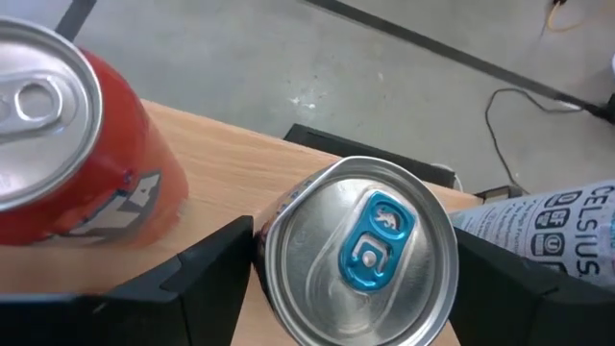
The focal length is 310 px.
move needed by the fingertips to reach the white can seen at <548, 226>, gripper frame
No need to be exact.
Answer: You'd move 66 mm right, 7 mm up and 9 mm back.
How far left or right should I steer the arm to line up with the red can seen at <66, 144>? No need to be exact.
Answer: Probably 74 mm left.
